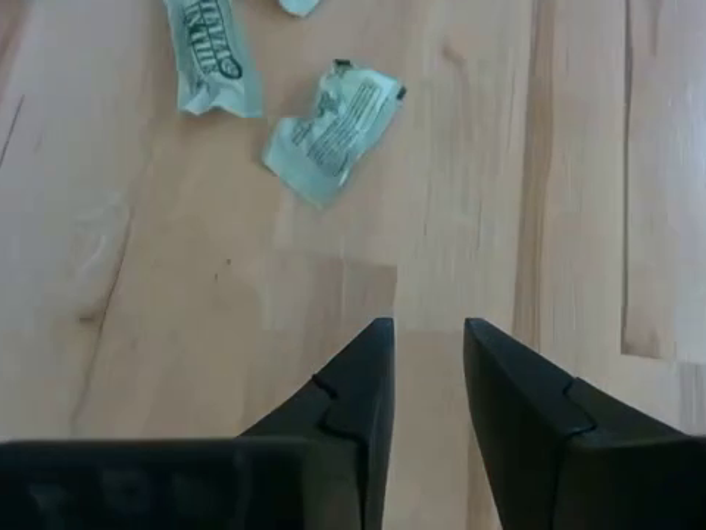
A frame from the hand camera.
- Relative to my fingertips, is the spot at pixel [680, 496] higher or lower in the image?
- In the image, the spot at pixel [680, 496] appears lower than the fingertips.
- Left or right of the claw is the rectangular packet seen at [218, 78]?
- That's left.
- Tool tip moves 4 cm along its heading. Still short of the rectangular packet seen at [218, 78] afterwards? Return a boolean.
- True
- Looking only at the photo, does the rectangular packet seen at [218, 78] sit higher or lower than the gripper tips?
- The rectangular packet seen at [218, 78] is higher in the photo.
